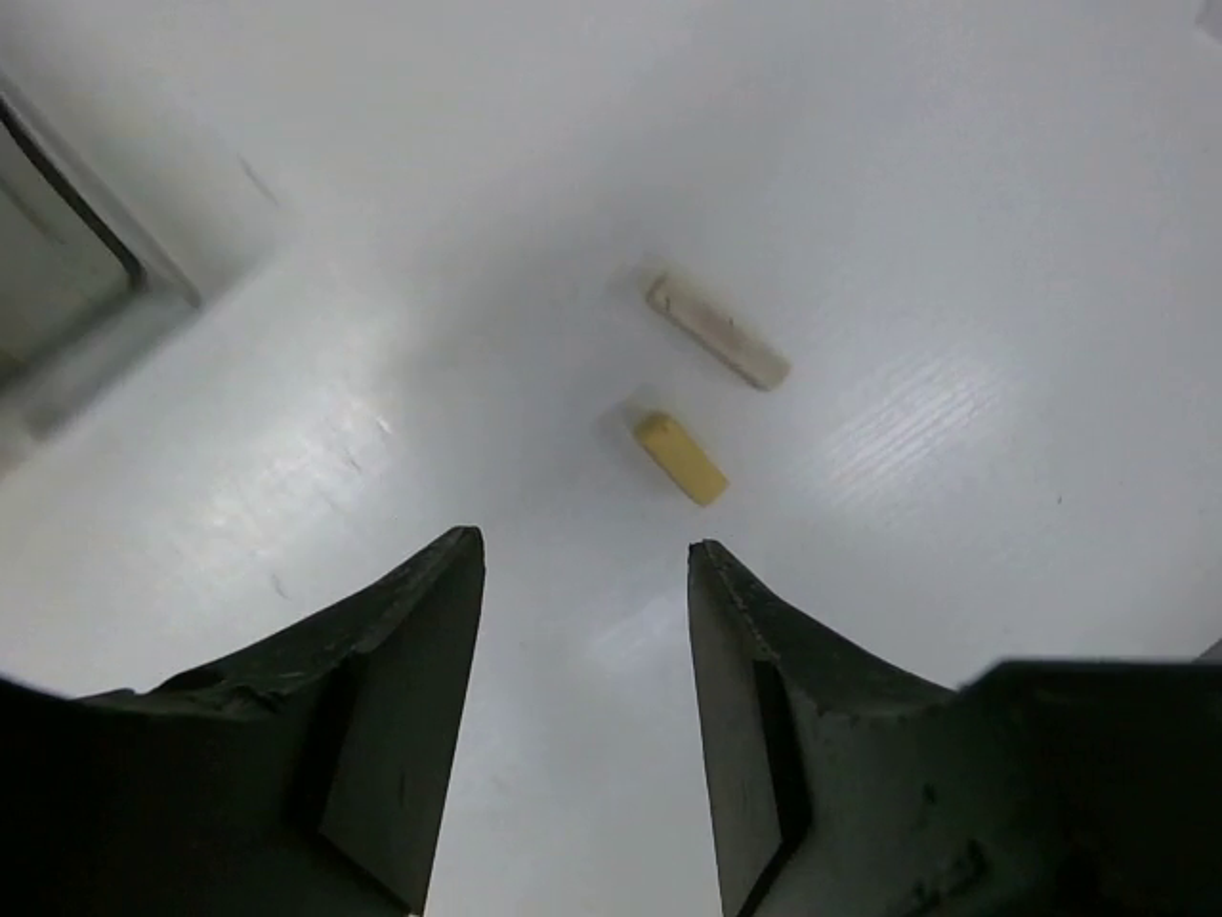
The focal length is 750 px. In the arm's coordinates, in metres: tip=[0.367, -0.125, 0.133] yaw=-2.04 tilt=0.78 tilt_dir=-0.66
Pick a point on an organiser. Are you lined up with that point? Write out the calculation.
Organiser: pixel (79, 287)
Spot straight below the gripper: (531, 472)
Offset right in the image: about -0.142 m
Offset up in the image: about 0.061 m
Image right, in the arm's axes = (cos(yaw), sin(yaw)) = (cos(-2.04), sin(-2.04)) = (-0.452, -0.892)
Image up, in the arm's axes = (-sin(yaw), cos(yaw)) = (0.892, -0.452)
Move = offset right * image right + offset up * image up = -0.142 * (-0.452, -0.892) + 0.061 * (0.892, -0.452) = (0.119, 0.099) m
New position = tip + move = (0.367, -0.125) + (0.119, 0.099) = (0.486, -0.026) m
Length of the move = sqrt(0.119^2 + 0.099^2) = 0.155 m
Lined up (within 0.02 m)? 0.155 >= 0.02, so no
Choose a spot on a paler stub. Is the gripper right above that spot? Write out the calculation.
Paler stub: pixel (715, 327)
Spot straight below the gripper: (531, 472)
Offset right in the image: about 0.061 m
Offset up in the image: about 0.051 m
Image right, in the arm's axes = (cos(yaw), sin(yaw)) = (cos(-2.04), sin(-2.04)) = (-0.452, -0.892)
Image up, in the arm's axes = (-sin(yaw), cos(yaw)) = (0.892, -0.452)
Move = offset right * image right + offset up * image up = 0.061 * (-0.452, -0.892) + 0.051 * (0.892, -0.452) = (0.018, -0.077) m
New position = tip + move = (0.367, -0.125) + (0.018, -0.077) = (0.385, -0.202) m
Length of the move = sqrt(0.018^2 + (-0.077)^2) = 0.079 m
Lined up (within 0.02 m)? 0.079 >= 0.02, so no
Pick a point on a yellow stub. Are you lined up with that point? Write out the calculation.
Yellow stub: pixel (680, 459)
Spot straight below the gripper: (531, 472)
Offset right in the image: about 0.049 m
Offset up in the image: about 0.007 m
Image right, in the arm's axes = (cos(yaw), sin(yaw)) = (cos(-2.04), sin(-2.04)) = (-0.452, -0.892)
Image up, in the arm's axes = (-sin(yaw), cos(yaw)) = (0.892, -0.452)
Move = offset right * image right + offset up * image up = 0.049 * (-0.452, -0.892) + 0.007 * (0.892, -0.452) = (-0.016, -0.047) m
New position = tip + move = (0.367, -0.125) + (-0.016, -0.047) = (0.351, -0.172) m
Length of the move = sqrt((-0.016)^2 + (-0.047)^2) = 0.050 m
Lined up (within 0.02 m)? 0.050 >= 0.02, so no
